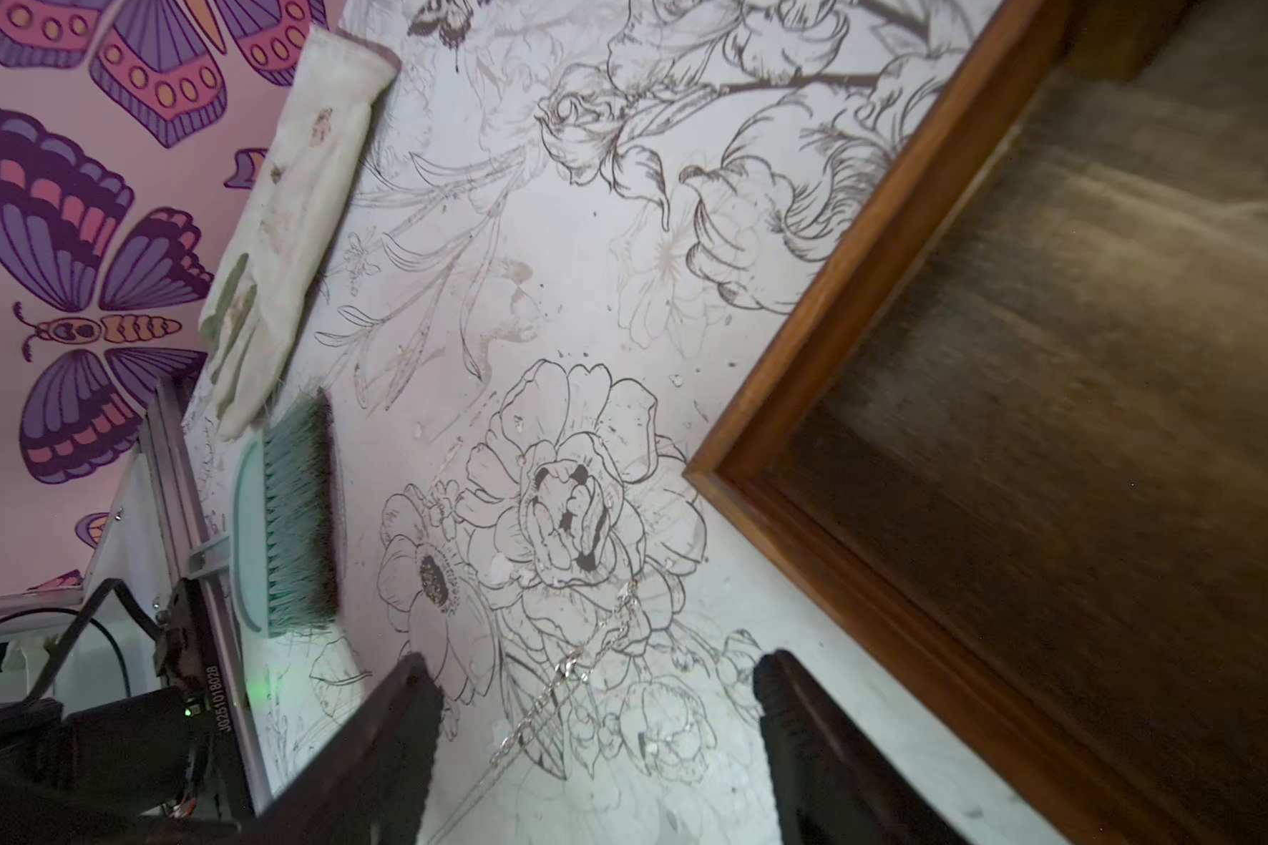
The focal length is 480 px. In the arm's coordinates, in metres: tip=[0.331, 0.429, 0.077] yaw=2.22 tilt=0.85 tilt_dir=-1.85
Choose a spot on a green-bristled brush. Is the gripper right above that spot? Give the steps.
Green-bristled brush: at (284, 584)
Where the gripper would land: (712, 622)
Gap right in the picture ≈ -0.252 m
Gap up in the picture ≈ -0.012 m (as if seen from straight overhead; perspective puts the point's pixel above the landing spot)
Picture right, in the arm's axes = (cos(yaw), sin(yaw)) = (cos(2.22), sin(2.22)) = (-0.605, 0.797)
Picture up, in the arm's axes = (-sin(yaw), cos(yaw)) = (-0.797, -0.605)
Move = gap right × picture right + gap up × picture up = -0.252 × (-0.605, 0.797) + (-0.012) × (-0.797, -0.605) = (0.162, -0.194) m
Goal = tip + move = (0.331, 0.429) + (0.162, -0.194) = (0.493, 0.235) m
Distance to move = √(0.162² + (-0.194)²) = 0.253 m
Lined up (within 0.02 m)? 0.253 ≥ 0.02, so no
